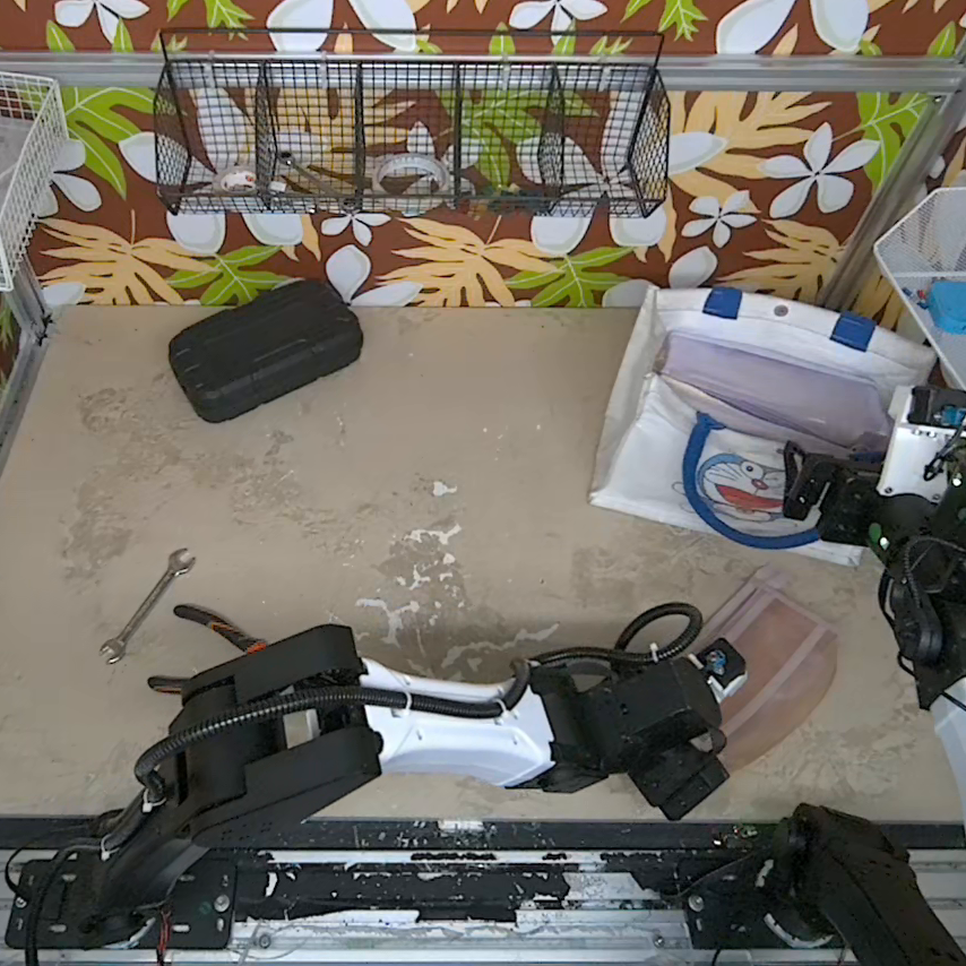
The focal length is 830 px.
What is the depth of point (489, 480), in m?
1.05
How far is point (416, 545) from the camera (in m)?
0.99
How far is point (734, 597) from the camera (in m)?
0.95
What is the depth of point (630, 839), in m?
0.82
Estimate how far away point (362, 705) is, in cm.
49.3
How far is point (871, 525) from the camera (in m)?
0.66
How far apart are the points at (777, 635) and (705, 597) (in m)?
0.08
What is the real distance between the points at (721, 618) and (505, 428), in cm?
34.6
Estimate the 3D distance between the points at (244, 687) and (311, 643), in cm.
5.0
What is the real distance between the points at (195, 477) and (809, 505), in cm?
69.9
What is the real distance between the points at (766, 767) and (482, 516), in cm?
39.6
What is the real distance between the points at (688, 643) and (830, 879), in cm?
20.6
